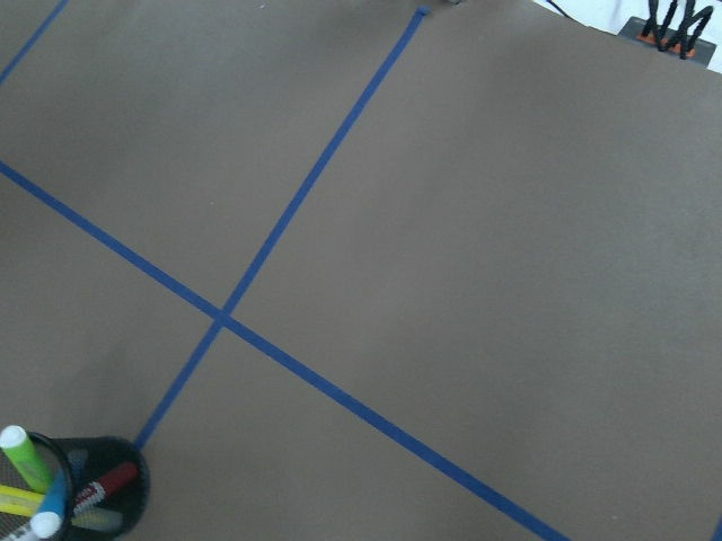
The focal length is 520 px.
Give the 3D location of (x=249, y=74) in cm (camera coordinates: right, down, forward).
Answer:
(-11.3, -19.6, 52.4)

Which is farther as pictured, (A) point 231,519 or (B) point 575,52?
(B) point 575,52

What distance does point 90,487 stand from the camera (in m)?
0.37

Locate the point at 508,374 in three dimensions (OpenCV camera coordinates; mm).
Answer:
(110, 80, 391)

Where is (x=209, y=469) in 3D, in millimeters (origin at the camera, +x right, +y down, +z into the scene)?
(-123, 162, 419)

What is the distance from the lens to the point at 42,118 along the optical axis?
22.35 inches

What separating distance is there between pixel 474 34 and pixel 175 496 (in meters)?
0.48

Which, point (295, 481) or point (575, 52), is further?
point (575, 52)

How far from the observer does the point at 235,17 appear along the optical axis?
550 mm

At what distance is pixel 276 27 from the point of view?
21.03 inches

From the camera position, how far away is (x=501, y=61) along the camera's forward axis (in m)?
0.47

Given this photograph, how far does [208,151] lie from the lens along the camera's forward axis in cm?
50.8

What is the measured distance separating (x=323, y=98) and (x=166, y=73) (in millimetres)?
182

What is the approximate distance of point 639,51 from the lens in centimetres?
44.5

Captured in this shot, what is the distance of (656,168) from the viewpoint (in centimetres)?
41.3

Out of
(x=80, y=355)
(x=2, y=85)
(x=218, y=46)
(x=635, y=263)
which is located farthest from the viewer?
(x=2, y=85)

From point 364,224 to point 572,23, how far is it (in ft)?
0.86

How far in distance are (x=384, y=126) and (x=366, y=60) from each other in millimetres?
77

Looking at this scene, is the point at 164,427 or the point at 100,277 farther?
the point at 100,277

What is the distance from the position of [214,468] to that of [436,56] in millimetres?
410

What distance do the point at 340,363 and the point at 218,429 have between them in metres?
0.12

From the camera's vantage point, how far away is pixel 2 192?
0.55 metres

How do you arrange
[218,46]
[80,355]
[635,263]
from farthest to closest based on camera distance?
[218,46]
[80,355]
[635,263]
